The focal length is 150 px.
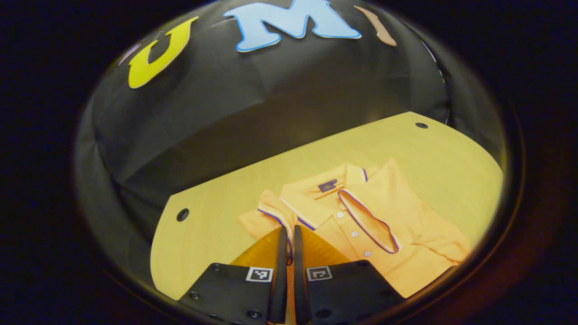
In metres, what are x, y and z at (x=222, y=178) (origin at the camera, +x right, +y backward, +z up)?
(-0.223, -0.449, -0.049)

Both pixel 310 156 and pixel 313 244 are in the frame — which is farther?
pixel 310 156

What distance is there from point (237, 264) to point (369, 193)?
22.5cm

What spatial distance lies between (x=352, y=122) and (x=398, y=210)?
0.405 meters

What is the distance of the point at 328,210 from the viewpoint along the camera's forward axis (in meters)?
0.233

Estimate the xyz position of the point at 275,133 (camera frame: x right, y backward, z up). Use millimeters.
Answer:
(-40, -438, 111)

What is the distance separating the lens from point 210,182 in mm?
447

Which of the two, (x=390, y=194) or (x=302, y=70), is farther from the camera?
(x=302, y=70)

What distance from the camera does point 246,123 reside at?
1.293 feet

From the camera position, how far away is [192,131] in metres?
0.363

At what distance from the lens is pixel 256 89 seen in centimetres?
34.2

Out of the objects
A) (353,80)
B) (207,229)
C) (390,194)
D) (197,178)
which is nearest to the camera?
(390,194)

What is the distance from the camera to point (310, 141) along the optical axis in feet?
1.588

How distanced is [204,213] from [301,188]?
0.268m

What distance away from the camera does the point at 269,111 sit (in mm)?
388

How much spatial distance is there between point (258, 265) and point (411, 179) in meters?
0.317

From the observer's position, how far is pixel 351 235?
6.98 inches

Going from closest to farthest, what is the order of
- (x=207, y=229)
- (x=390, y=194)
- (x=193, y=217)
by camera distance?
(x=390, y=194) → (x=207, y=229) → (x=193, y=217)

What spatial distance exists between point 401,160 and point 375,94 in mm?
323

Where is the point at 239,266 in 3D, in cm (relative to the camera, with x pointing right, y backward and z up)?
(-3.0, -6.3, -7.0)

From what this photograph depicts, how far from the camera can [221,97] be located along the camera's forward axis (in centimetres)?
33.4

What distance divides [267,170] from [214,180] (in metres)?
0.200

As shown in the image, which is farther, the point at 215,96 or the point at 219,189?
the point at 219,189
